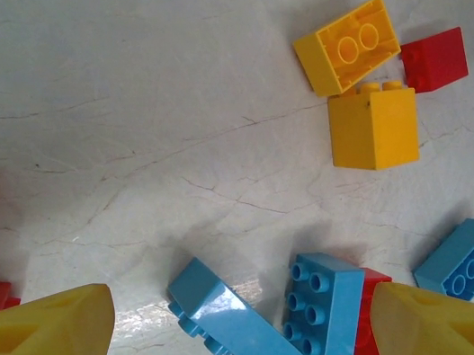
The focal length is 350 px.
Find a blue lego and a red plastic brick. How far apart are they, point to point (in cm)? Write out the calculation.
Blue lego: at (210, 311), depth ≈ 13.9 cm
Red plastic brick: at (434, 59), depth ≈ 21.0 cm
Gap across the image ≈ 17.7 cm
Depth gap = 21.0 - 13.9 = 7.1 cm
Total distance = √(gap across the image² + depth gap²) = √(17.7² + 7.1²) = 19.1 cm
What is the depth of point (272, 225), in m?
0.186
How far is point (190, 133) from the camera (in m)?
0.163
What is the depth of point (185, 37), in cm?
15.9
